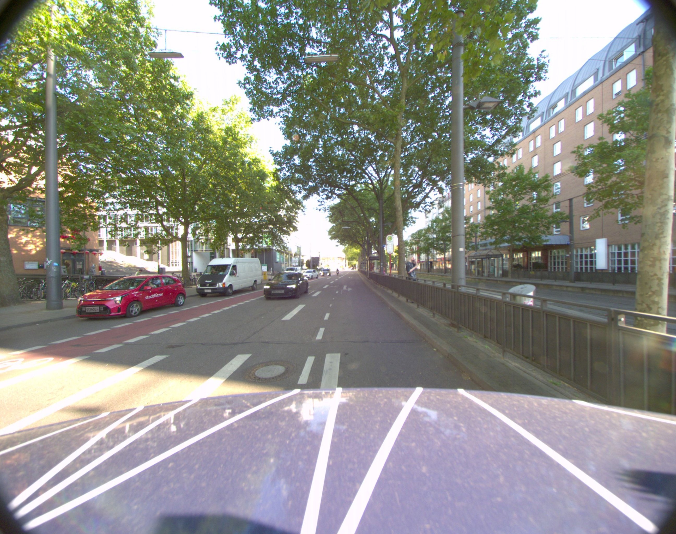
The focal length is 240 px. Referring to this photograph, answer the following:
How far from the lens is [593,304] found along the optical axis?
1020cm

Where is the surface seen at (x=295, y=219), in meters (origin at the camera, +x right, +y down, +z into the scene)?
(-6.91, -7.93, 37.65)

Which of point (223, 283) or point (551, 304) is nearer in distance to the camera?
point (551, 304)

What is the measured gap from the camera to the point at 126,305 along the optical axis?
8130 mm

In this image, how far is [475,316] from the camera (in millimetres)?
4142

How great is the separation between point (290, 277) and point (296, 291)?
4.00 meters

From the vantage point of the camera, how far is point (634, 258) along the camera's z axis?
80.3 feet

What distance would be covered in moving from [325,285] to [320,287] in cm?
284

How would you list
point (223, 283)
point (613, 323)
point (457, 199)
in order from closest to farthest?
point (457, 199) < point (613, 323) < point (223, 283)

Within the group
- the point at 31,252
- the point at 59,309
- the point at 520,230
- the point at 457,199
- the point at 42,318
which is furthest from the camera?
the point at 31,252

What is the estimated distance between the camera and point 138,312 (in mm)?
8589

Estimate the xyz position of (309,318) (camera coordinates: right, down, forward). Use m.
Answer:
(-1.02, 1.65, 7.99)

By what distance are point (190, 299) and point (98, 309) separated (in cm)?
711

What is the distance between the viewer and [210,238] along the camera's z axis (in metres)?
36.3

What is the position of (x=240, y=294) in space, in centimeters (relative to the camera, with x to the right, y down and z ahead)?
(-707, 175, 1699)

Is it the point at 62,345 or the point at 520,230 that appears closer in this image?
the point at 62,345

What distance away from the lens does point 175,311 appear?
10199mm

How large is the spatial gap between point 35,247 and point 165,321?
115 ft

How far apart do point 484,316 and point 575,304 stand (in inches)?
404

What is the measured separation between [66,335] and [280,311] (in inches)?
239

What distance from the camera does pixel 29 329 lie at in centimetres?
740

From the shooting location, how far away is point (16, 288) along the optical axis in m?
10.8

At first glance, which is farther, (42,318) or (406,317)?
(42,318)
